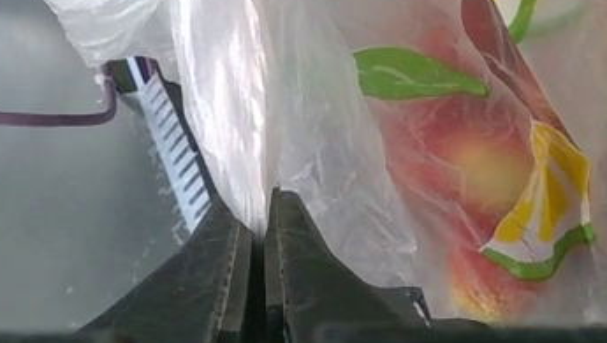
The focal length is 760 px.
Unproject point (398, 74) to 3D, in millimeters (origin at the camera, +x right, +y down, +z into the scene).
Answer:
(24, -25, 192)

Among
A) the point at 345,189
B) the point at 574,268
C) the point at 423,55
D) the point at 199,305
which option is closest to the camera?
the point at 199,305

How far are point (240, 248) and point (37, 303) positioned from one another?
19.51 inches

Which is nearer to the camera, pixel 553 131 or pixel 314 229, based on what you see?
pixel 314 229

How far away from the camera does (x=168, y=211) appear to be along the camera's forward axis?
47.9cm

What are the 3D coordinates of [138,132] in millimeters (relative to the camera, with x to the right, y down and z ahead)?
(-115, -27, 521)

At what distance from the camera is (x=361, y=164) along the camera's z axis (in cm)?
16.6

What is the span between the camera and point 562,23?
0.676 feet

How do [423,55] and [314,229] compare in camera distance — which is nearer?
[314,229]

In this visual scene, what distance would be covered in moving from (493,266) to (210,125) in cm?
12.7

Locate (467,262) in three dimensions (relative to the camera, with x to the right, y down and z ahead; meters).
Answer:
(0.047, 0.026, 0.224)

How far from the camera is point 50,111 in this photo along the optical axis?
0.61m

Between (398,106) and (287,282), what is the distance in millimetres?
108

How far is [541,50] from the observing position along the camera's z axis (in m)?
0.20

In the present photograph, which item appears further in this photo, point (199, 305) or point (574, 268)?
point (574, 268)

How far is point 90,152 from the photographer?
0.56 m

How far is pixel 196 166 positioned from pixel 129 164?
72mm

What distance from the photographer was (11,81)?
67.2 cm

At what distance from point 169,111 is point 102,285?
12.5cm

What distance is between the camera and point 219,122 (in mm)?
130

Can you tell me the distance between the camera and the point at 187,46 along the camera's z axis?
0.13 metres

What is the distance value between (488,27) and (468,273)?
0.07 m

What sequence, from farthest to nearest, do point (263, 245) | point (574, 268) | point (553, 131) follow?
point (574, 268)
point (553, 131)
point (263, 245)
